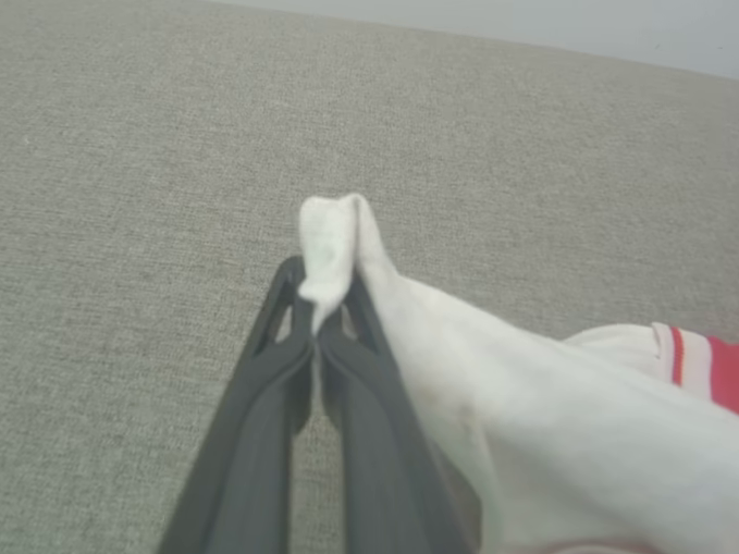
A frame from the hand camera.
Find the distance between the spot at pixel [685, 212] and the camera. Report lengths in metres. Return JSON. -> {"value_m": 0.267}
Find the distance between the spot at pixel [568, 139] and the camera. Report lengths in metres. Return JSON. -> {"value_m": 0.300}
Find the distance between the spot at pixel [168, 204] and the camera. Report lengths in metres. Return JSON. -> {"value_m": 0.219}
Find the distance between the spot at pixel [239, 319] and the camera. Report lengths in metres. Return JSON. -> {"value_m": 0.188}
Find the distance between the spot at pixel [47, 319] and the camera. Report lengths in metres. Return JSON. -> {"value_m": 0.177}
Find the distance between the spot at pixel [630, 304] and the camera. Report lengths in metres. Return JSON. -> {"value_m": 0.222}
